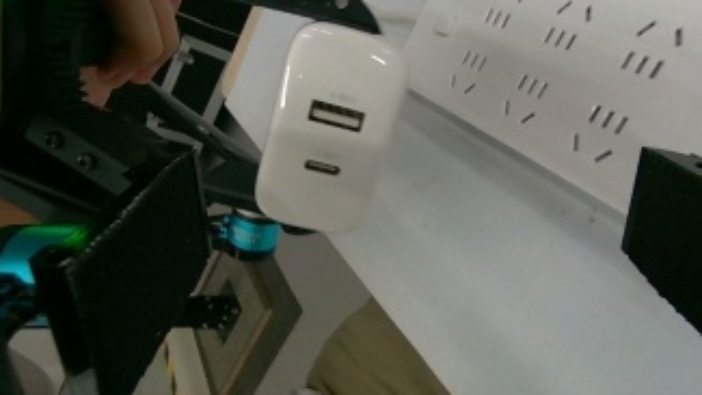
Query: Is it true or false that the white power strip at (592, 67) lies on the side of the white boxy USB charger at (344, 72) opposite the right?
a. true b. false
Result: b
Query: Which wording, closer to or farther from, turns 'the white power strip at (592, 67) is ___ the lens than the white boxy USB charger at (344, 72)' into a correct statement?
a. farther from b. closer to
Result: a
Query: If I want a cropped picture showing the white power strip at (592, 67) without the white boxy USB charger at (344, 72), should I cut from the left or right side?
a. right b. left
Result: b
